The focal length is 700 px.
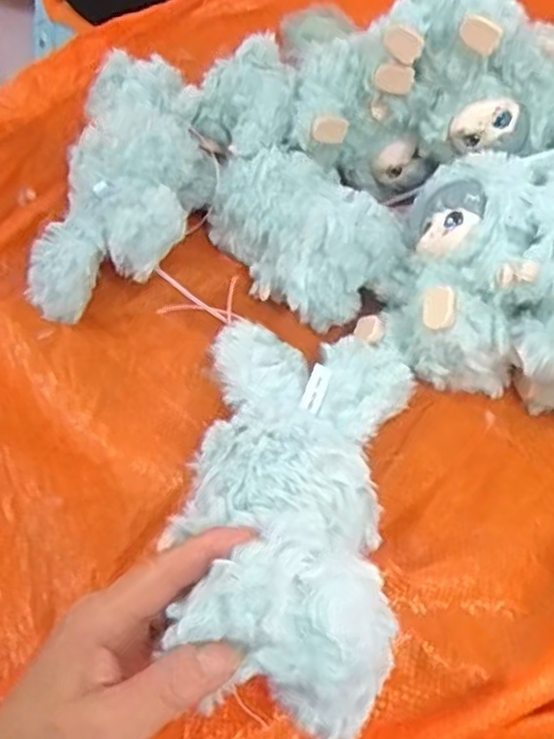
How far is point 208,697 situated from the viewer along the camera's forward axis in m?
0.288

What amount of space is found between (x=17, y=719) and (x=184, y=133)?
392 millimetres

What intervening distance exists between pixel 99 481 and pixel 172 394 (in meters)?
0.068

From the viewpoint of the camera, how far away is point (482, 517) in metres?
0.399

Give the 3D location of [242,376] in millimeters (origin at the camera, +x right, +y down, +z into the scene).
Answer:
(-19, 4, 392)

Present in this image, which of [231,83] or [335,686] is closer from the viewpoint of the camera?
[335,686]

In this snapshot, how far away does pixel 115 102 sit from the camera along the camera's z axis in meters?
0.518

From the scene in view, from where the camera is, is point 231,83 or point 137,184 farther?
point 231,83

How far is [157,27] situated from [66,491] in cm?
37.7

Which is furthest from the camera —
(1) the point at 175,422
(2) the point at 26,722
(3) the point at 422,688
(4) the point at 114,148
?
(4) the point at 114,148

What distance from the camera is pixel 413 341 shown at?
441 millimetres

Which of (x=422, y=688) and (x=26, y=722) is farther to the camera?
(x=422, y=688)

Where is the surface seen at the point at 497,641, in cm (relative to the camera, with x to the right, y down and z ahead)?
(10.8, 13.3, 36.0)

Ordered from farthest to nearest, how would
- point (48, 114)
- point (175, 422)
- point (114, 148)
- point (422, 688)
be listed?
point (48, 114) → point (114, 148) → point (175, 422) → point (422, 688)

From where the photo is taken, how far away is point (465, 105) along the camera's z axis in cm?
47.1

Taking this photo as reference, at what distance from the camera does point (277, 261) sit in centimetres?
46.8

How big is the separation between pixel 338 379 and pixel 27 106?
327 mm

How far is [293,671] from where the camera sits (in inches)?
10.79

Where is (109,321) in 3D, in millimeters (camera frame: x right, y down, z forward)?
(-114, -33, 476)

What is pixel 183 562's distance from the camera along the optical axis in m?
0.286

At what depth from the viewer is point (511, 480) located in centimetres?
41.6

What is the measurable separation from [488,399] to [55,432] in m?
0.272

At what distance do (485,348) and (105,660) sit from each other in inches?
10.32
